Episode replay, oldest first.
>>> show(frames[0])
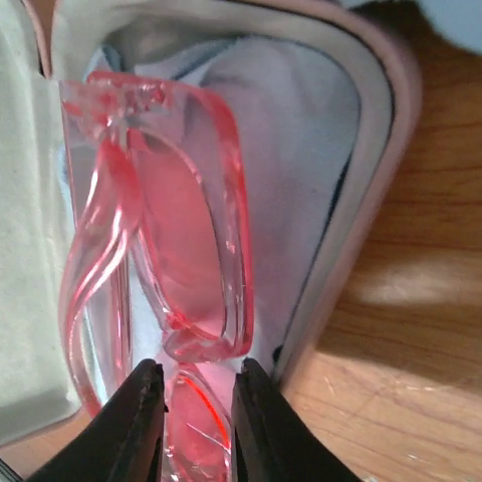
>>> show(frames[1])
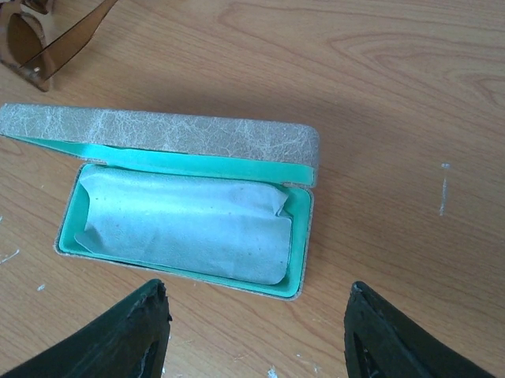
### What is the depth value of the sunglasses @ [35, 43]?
The camera is 250 mm from the sunglasses @ [35, 43].

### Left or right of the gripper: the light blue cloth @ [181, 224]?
Confirmed: left.

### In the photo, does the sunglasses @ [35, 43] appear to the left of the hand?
Yes

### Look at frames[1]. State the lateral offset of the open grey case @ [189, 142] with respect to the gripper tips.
I'd say 28 mm left.

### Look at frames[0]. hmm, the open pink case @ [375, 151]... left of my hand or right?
Right, judging by the image.

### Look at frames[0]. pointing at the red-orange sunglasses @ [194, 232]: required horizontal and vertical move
I'd say 1 mm left and 31 mm up.

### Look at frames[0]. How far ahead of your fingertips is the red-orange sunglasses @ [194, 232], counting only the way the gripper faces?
15 mm along the approach axis.

